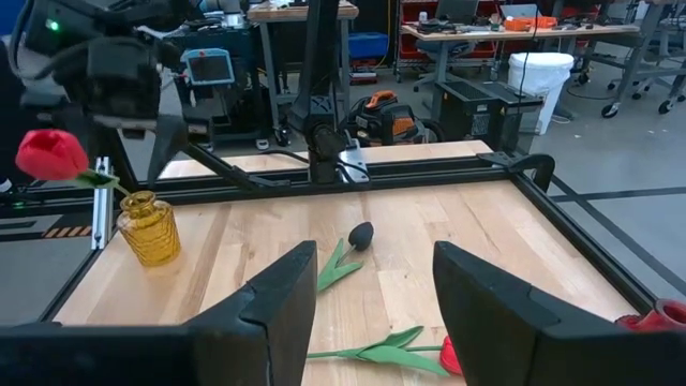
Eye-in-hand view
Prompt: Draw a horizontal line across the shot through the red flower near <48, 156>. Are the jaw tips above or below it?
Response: Below

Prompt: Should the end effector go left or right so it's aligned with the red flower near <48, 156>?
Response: Left

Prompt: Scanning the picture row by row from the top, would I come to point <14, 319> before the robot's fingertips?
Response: No

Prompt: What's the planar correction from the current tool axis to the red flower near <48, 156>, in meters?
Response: 0.286 m to the left; 0.023 m down

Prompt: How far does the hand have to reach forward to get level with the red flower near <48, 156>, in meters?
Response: About 0.214 m

